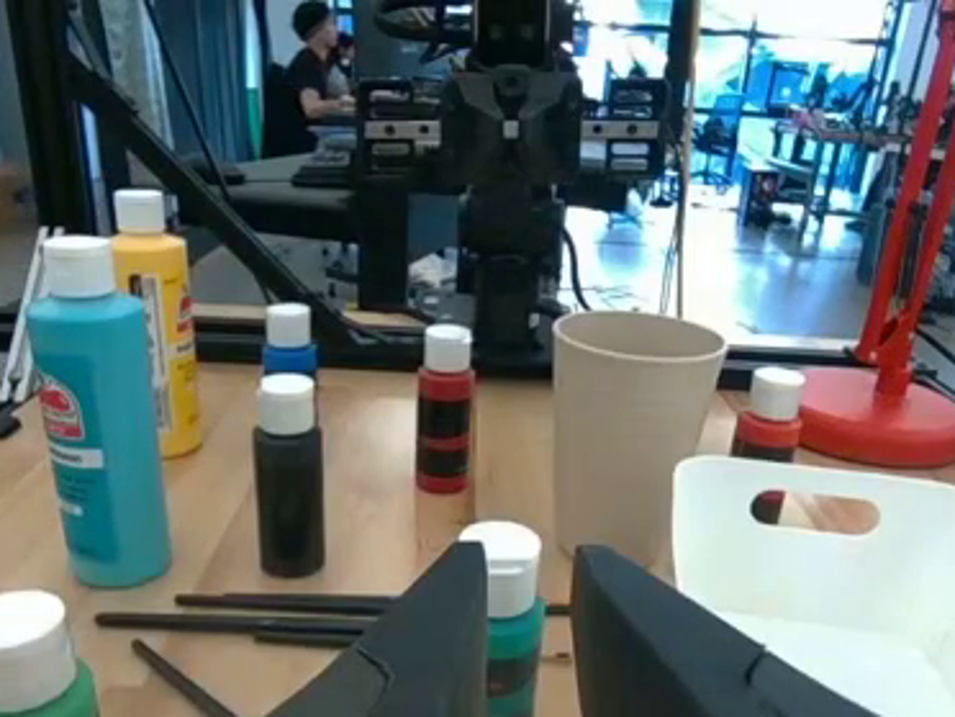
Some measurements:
Query: Turn the picture a full 360 degrees. Is the white cap near (16, 654) now to the right or left of the beige cup?
Result: left
Query: If the beige cup were dragged vertically to the bottom of the photo, would the bottom-left quarter contain it?
Result: no
Query: First claim: the blue bottle near (86, 322) is nearer the camera than the white cap near (16, 654). Second claim: the white cap near (16, 654) is nearer the camera than the blue bottle near (86, 322). Which is false, the second claim or the first claim?
Result: the first claim
Query: A graduated filter darkens the photo progressively toward its bottom edge. Which of the white cap near (16, 654) or the black bottle near (283, 435) gets darkened more?
Result: the white cap
Query: Sliding the camera sideways to centre the blue bottle near (86, 322), which way should it move, right or left?
Result: left
Query: If the black bottle near (283, 435) and the blue bottle near (86, 322) were packed in a box in reverse order from how the photo shows them, which side would the black bottle near (283, 435) be on, right or left?
Result: left
